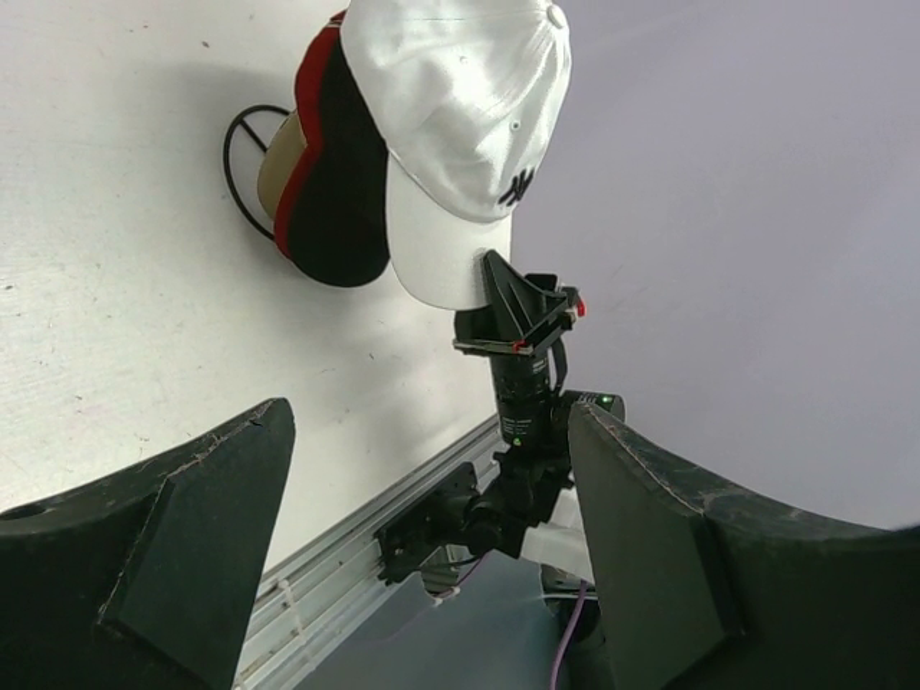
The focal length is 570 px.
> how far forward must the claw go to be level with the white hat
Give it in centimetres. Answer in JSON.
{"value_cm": 32}
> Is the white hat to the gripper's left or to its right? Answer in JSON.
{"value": "right"}
